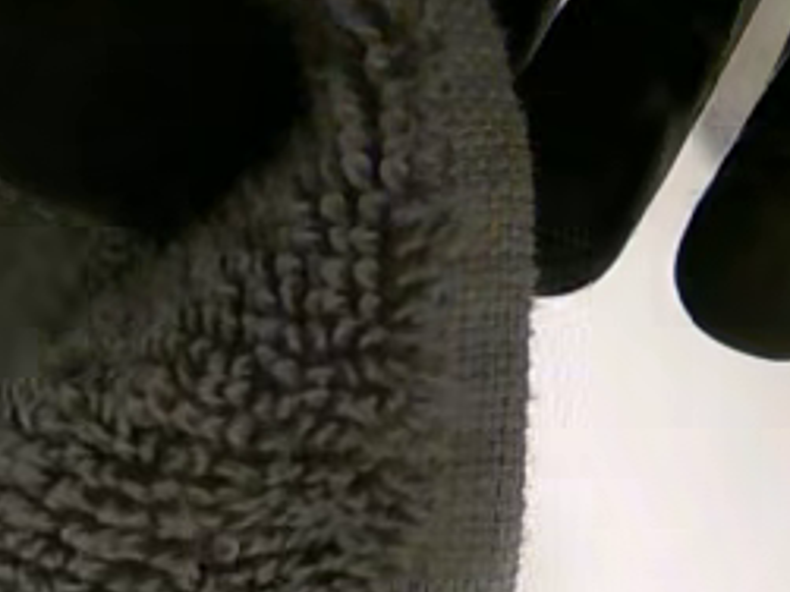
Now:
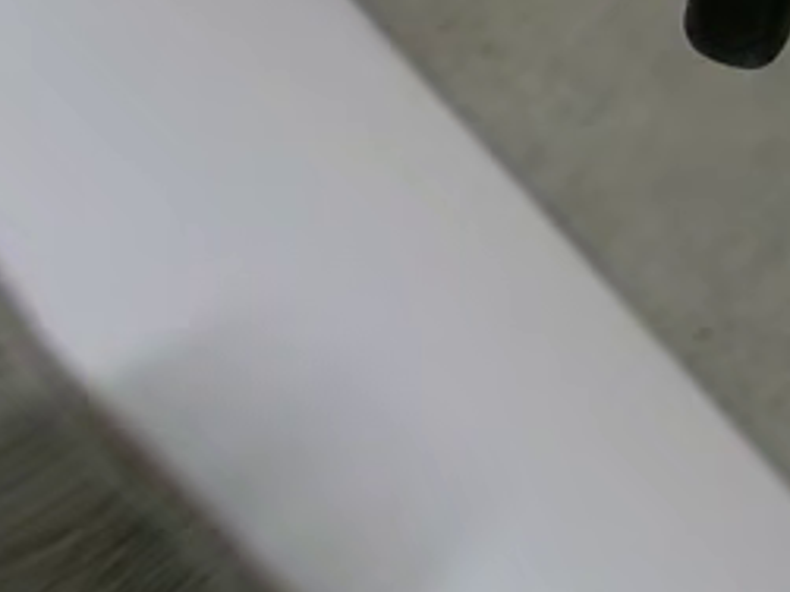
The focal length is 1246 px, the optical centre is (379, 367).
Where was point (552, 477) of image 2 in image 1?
out of view
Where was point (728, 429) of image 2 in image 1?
out of view
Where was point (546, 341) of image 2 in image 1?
out of view
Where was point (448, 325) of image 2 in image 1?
out of view
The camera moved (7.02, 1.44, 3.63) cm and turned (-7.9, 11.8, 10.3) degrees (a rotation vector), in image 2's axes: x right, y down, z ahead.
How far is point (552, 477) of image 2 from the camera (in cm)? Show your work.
Match in image 1: out of view, so can't triangulate
Depth ≈ 43.2 cm
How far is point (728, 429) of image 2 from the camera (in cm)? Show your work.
Match in image 1: out of view, so can't triangulate
Depth ≈ 58.3 cm
